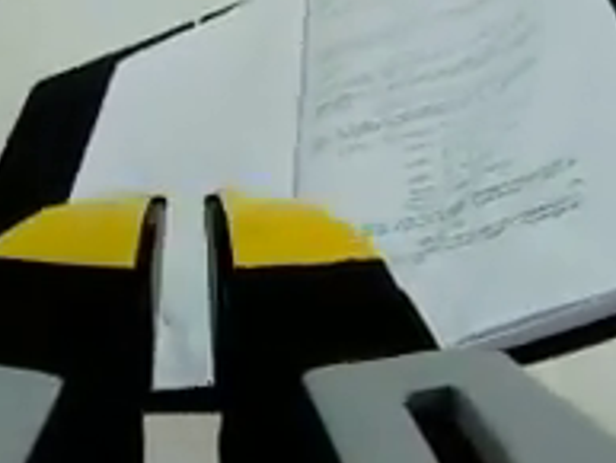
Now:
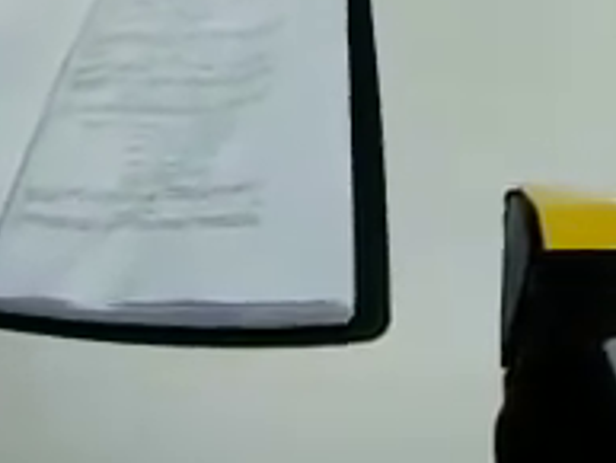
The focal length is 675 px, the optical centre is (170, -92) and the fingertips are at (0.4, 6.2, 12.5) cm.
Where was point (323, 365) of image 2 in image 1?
out of view
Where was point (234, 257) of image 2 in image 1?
[570, 246]
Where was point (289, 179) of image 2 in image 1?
[599, 142]
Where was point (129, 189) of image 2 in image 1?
[425, 210]
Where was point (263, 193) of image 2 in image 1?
[577, 167]
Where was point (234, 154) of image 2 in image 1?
[529, 135]
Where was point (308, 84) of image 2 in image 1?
[577, 33]
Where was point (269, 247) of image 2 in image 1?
[604, 223]
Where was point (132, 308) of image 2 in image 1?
[480, 339]
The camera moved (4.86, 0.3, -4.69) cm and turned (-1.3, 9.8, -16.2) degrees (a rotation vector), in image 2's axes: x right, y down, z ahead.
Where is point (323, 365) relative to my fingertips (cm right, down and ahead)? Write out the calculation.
Match in image 1: out of view, so can't triangulate
Depth by eye ~ 22.4 cm
Right of the camera ~ 6.2 cm
Down from the camera ~ 18.6 cm
From the fingertips = (right, down, depth) - fingertips = (6.2, 18.6, 22.4) - (0.4, 6.2, 12.5) = (5.8, 12.4, 9.9) cm
Is that point where the fingertips would close? no
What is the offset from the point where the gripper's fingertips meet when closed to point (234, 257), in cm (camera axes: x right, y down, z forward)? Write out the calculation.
Match in image 1: (570, 246)
Lens distortion: too large to triangulate
Depth by eye ~ 27.3 cm
Right of the camera ~ 2.9 cm
Down from the camera ~ 15.6 cm
From the fingertips = (right, down, depth) - fingertips = (2.9, 15.6, 27.3) - (0.4, 6.2, 12.5) = (2.5, 9.4, 14.8) cm
Is that point where the fingertips would close? no
